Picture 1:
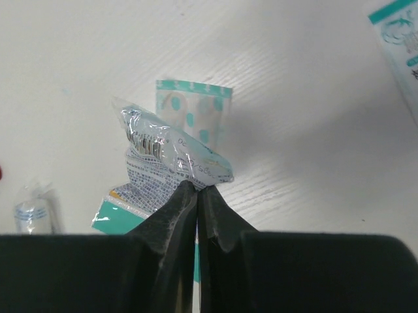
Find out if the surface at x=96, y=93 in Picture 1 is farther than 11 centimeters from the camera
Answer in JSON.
{"answer": true}

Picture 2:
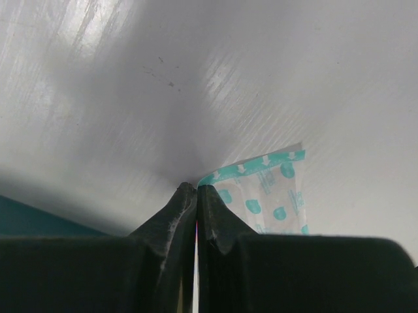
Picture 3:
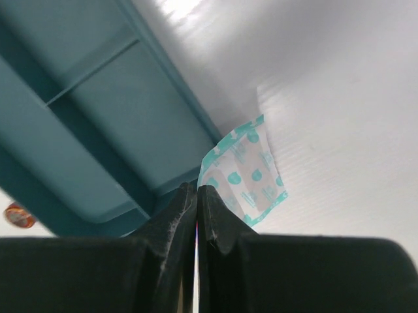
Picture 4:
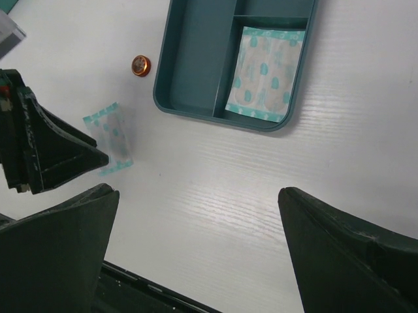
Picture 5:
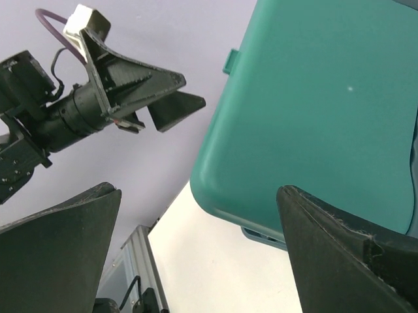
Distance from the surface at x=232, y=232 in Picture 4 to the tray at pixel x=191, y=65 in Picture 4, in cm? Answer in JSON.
{"answer_cm": 19.6}

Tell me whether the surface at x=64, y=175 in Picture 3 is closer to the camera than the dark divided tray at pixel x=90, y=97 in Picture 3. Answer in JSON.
{"answer": false}

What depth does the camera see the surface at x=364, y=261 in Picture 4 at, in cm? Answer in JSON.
{"answer_cm": 7.4}

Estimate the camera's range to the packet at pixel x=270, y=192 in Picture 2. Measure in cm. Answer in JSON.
{"answer_cm": 16.3}

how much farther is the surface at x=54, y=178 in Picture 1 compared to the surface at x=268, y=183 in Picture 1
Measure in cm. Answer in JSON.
{"answer_cm": 6.2}

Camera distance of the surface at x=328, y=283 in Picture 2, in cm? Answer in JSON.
{"answer_cm": 3.1}

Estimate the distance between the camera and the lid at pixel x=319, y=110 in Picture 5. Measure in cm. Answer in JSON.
{"answer_cm": 17.8}

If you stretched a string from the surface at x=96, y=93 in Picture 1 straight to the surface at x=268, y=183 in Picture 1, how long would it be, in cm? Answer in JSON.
{"answer_cm": 17.9}

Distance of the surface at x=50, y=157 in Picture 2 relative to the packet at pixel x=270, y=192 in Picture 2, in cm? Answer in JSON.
{"answer_cm": 11.6}

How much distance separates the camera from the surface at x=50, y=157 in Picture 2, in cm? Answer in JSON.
{"answer_cm": 12.7}

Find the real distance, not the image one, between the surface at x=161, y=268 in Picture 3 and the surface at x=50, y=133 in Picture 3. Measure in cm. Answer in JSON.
{"answer_cm": 18.7}

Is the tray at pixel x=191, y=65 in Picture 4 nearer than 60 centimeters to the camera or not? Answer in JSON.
{"answer": true}

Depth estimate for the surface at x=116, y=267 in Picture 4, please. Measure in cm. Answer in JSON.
{"answer_cm": 37.9}

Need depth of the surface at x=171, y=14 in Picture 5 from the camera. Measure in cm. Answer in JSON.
{"answer_cm": 54.8}

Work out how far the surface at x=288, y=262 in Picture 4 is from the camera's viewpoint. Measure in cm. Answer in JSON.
{"answer_cm": 28.5}

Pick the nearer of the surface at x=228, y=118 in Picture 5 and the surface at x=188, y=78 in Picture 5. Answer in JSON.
{"answer": "surface at x=228, y=118 in Picture 5"}

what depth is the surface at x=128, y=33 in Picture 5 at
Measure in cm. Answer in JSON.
{"answer_cm": 53.5}

